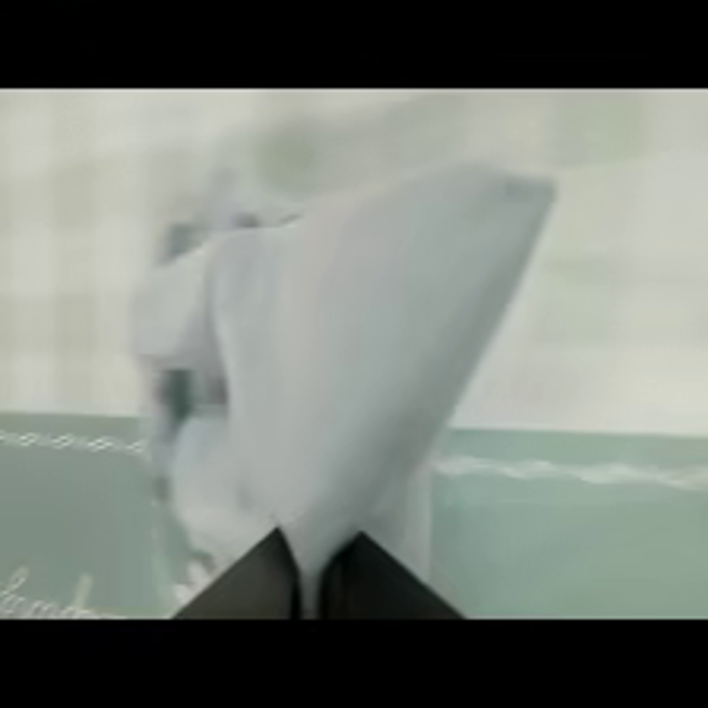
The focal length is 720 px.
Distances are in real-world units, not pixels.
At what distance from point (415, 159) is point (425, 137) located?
11mm

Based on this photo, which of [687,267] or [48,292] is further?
[48,292]

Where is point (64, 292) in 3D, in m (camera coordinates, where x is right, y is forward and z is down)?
(-0.157, 0.471, -0.066)

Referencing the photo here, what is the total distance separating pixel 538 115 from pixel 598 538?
18.7 cm

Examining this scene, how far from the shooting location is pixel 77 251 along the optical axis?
46.2 centimetres

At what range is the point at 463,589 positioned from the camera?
13.99 inches

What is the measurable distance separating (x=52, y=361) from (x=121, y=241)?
0.326ft

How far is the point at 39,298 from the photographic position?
483 millimetres

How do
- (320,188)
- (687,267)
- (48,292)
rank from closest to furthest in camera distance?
(687,267) < (320,188) < (48,292)

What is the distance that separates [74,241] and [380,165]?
21.5 cm

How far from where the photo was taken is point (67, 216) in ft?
1.521

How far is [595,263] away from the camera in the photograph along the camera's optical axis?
1.019ft

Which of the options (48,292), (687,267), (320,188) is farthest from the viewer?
(48,292)

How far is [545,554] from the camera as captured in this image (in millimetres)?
335

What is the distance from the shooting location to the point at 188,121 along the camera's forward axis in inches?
16.05

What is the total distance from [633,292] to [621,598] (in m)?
0.134

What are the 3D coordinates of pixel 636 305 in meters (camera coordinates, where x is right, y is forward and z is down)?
(0.139, 0.305, -0.038)

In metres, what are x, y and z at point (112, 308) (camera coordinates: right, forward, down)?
(-0.121, 0.452, -0.054)

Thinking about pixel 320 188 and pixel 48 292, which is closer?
pixel 320 188

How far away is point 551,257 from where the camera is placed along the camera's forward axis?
0.319 m

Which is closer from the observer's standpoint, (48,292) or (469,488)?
(469,488)

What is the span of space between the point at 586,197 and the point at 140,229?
25.3 cm

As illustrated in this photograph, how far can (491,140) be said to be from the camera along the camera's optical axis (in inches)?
12.76
